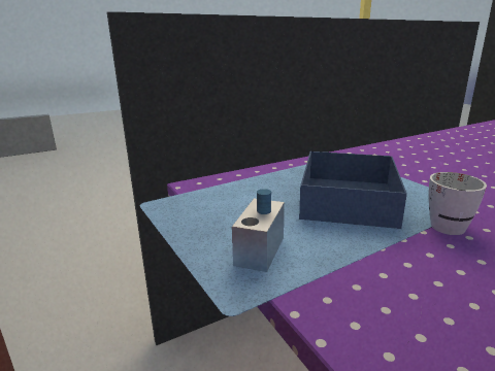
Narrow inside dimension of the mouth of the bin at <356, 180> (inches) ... 5 inches
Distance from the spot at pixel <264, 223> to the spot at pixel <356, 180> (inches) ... 11 inches
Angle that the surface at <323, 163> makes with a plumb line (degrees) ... 0°
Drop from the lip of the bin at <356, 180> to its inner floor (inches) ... 2 inches
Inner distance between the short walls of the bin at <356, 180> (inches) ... 6 inches
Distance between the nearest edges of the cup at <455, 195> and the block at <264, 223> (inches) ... 8 inches
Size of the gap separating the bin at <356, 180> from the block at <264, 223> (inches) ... 2 inches
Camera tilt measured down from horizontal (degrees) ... 23°
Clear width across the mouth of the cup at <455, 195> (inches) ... 2 inches
